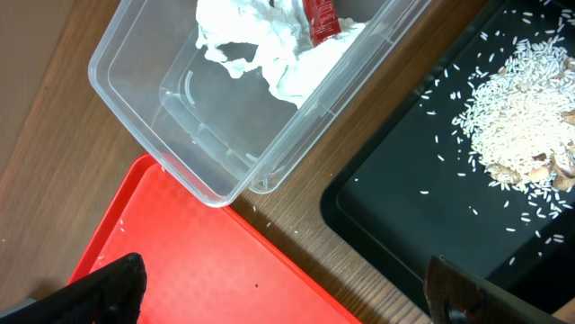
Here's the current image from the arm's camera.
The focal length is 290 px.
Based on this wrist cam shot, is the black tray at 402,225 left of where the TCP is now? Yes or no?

No

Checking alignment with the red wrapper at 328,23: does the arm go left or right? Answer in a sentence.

To bring the tool in line with the red wrapper at 328,23, nudge it right.

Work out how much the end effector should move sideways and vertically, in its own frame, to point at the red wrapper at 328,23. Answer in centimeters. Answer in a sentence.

To center the red wrapper at 328,23 on the tool axis, the gripper moves 3.7 centimeters to the right and 7.5 centimeters up.

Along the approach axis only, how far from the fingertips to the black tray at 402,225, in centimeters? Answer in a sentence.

Looking down the gripper's axis, the fingertips are behind the black tray at 402,225 by 15.8 centimeters.

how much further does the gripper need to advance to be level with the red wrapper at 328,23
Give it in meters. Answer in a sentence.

The axial distance from the jaws to the red wrapper at 328,23 is 0.209 meters.

